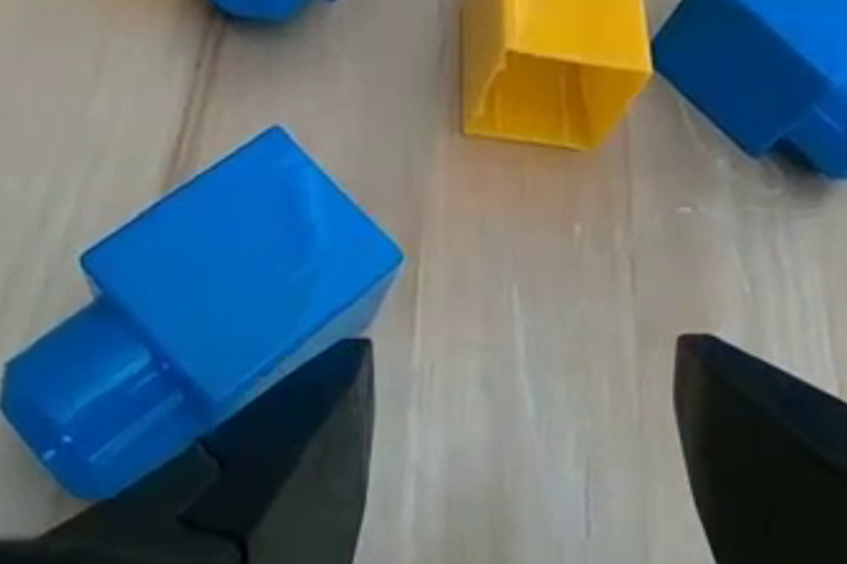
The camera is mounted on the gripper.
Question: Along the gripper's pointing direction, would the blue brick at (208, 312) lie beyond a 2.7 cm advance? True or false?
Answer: False

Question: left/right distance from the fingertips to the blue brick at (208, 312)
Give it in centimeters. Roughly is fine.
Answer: That's 4 cm left.

